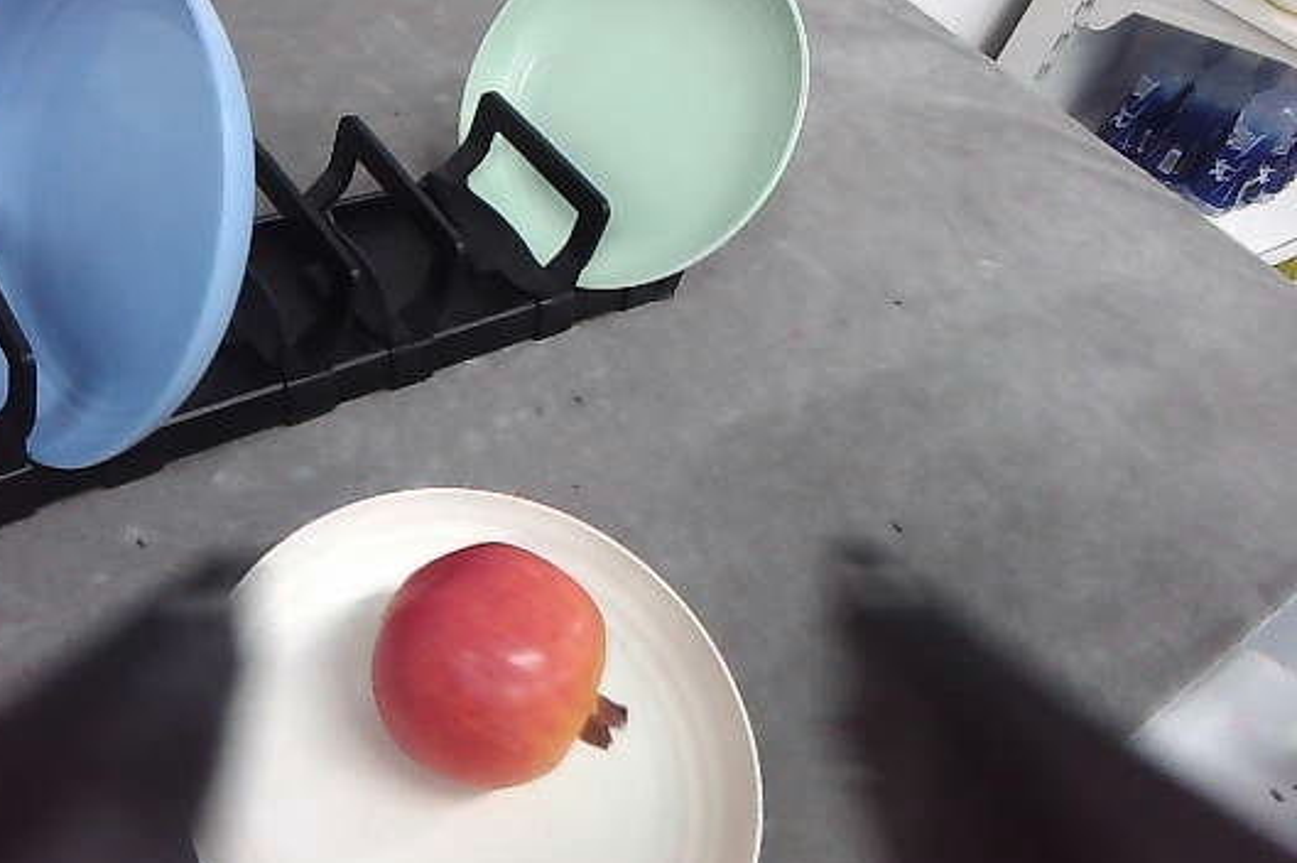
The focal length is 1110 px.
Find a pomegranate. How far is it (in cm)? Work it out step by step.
Pixel: (489, 663)
Edges: (461, 549), (519, 782)
Size in pixels = √((519 - 461)² + (782 - 549)²) = 240 px
Physical size ≈ 7.8 cm
Depth = focal length · physical size / size in pixels = 1110 · 7.8 / 240 = 36.1 cm
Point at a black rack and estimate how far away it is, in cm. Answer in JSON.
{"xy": [395, 302], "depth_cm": 54.2}
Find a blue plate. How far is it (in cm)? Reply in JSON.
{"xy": [96, 163], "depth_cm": 44.1}
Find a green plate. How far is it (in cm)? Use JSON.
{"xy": [650, 50], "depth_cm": 61.1}
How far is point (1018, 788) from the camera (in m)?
0.078
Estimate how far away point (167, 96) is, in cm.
40.1
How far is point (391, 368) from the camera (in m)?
0.515
